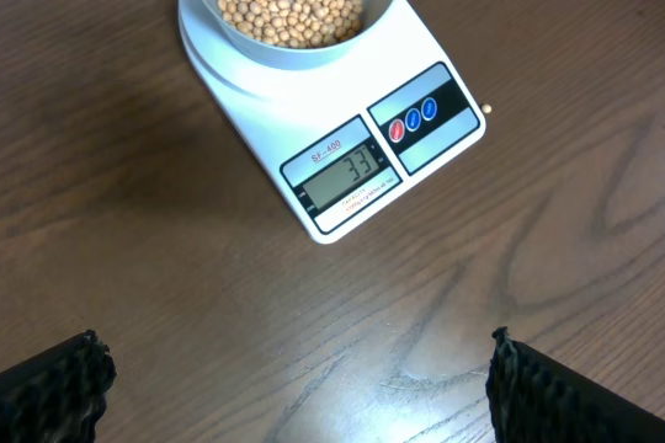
Where does the bowl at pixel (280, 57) lie vertically with respect to the gripper's line of approach, according to the wrist camera, in m? Roughly is fine.

In the tool frame, the up-or-down offset from the tool line to the bowl is 0.06 m up.

Operator check: the scale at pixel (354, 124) left or right of TCP?

The lateral correction needed for the scale is to the right.

how far till the fingertips are even with the scale
Report lengths in m. Roughly is fine.

Measured along the approach axis, the fingertips are short of the scale by 0.20 m.

For alignment with the bowl, would you move the gripper left or right?

The bowl lies to the gripper's left.

Estimate depth: the bowl. Report lengths in m. Roughly is fine.

The range from the camera to the bowl is 0.22 m.

